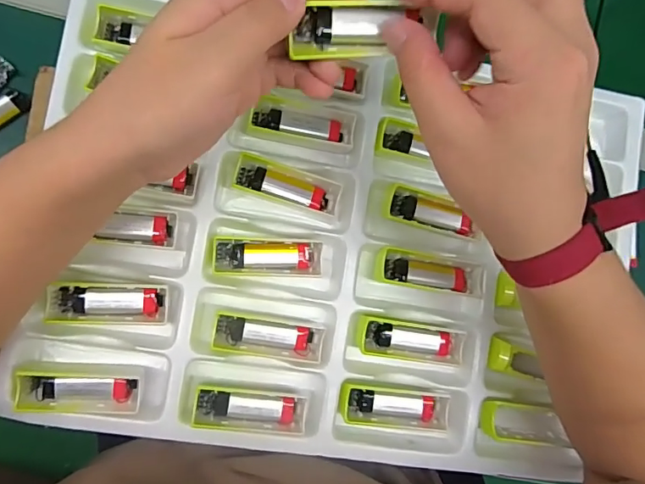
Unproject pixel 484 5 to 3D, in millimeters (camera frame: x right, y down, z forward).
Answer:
(66, -97, 196)

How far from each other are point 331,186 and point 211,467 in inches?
8.44

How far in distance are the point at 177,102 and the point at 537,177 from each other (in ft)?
0.523

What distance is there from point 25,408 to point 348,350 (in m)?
0.225

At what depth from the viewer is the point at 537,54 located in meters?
0.192

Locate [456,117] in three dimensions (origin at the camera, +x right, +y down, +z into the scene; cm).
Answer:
(6.1, -5.7, 22.0)

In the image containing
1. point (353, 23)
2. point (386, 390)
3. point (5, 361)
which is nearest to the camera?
point (353, 23)

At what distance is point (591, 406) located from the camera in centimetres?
30.0

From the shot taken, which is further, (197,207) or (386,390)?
(386,390)

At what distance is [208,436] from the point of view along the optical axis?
1.088 feet

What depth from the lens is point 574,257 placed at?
0.786ft

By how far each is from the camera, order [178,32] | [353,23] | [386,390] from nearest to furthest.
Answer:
[178,32] < [353,23] < [386,390]

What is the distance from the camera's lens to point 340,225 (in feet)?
1.222

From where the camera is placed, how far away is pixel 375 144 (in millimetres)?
367

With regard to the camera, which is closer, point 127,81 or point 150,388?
point 127,81

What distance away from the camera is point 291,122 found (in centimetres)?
35.3

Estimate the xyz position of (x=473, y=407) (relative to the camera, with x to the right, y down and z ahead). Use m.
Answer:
(0.113, 0.124, 0.374)

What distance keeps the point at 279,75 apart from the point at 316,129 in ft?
0.314

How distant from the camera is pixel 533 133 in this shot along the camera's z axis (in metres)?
0.206

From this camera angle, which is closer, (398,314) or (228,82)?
(228,82)

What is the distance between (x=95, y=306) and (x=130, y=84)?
0.179 metres

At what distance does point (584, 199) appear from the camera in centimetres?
24.0

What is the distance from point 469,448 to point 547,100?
272 millimetres
